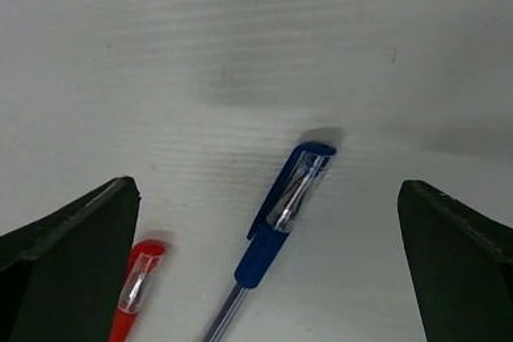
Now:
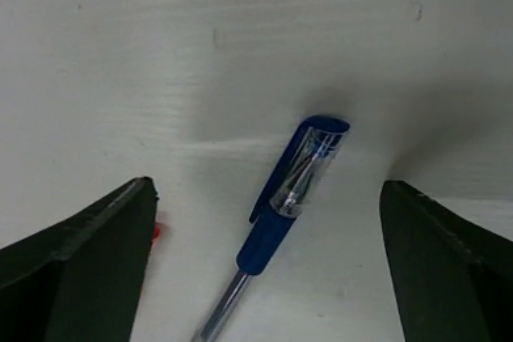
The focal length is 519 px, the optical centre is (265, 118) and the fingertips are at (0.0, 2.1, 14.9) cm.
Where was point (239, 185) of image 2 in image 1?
[238, 205]
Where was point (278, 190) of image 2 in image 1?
[274, 208]
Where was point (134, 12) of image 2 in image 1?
[154, 51]
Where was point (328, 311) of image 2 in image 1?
[318, 325]
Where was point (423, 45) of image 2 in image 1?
[397, 82]
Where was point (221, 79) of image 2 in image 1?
[226, 110]
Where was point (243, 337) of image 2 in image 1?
out of view
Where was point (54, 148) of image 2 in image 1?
[71, 172]
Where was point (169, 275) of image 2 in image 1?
[170, 294]
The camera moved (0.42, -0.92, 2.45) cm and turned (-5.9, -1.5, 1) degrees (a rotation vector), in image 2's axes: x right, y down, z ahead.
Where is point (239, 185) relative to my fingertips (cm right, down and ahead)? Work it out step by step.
Same point in image 1: (238, 205)
Lens distortion: small
Corrected for the turn = (238, 205) rotated by (5.9, 1.5, -1) degrees = (253, 151)
Parallax in y = 151 - 185 = -34 px
Pixels from centre = 151 - 118 = 33 px
Depth = (focal length · move down - pixels from centre · move ahead) / parallax = (519 · (-0.92) - 33 · 2.45) / (-34) = (-477.48 - 80.85) / (-34) = -558.33 / (-34) = 16.4 cm
Right of the camera = (x - centre x) · depth / focal length = (239 - 265) · 16.4 / 519 = -0.8 cm
Down from the camera = (y - centre y) · depth / focal length = (185 - 118) · 16.4 / 519 = 2.1 cm
From the fingertips = (right, down, depth) - fingertips = (-0.8, 2.1, 16.4) - (0.0, 2.1, 14.9) = (-0.8, 0.0, 1.5) cm
Between the fingers? maybe
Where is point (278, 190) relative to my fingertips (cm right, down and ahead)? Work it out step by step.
Same point in image 1: (274, 208)
Lens distortion: small
Corrected for the turn = (274, 208) rotated by (5.9, 1.5, -1) degrees = (289, 153)
Parallax in y = 153 - 190 = -37 px
Pixels from centre = 153 - 118 = 35 px
Depth = (focal length · move down - pixels from centre · move ahead) / parallax = (519 · (-0.92) - 35 · 2.45) / (-37) = (-477.48 - 85.75) / (-37) = -563.23 / (-37) = 15.2 cm
Right of the camera = (x - centre x) · depth / focal length = (278 - 265) · 15.2 / 519 = 0.4 cm
Down from the camera = (y - centre y) · depth / focal length = (190 - 118) · 15.2 / 519 = 2.1 cm
From the fingertips = (right, down, depth) - fingertips = (0.4, 2.1, 15.2) - (0.0, 2.1, 14.9) = (0.4, 0.0, 0.3) cm
Between the fingers? yes
